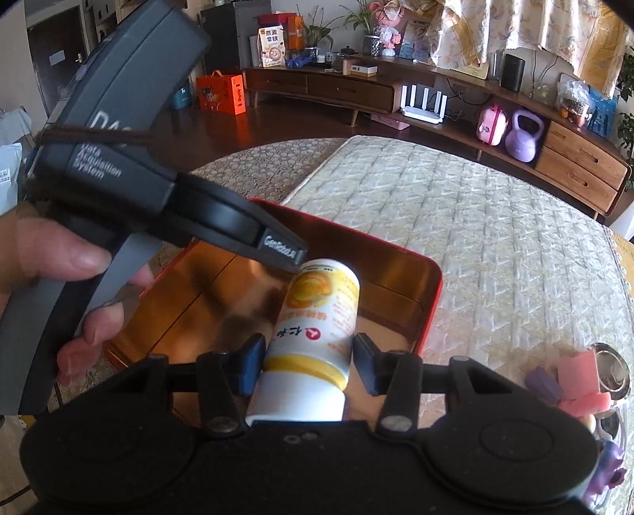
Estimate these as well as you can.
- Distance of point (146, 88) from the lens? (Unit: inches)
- Approximately 2.8 inches
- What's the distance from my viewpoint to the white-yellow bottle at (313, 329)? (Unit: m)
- Approximately 0.125 metres
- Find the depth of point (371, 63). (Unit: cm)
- Approximately 139.5 centimetres
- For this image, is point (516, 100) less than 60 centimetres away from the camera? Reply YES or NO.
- NO
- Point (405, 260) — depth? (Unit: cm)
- Approximately 21.6 centimetres
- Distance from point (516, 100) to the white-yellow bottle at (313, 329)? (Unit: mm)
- Approximately 1581 millimetres
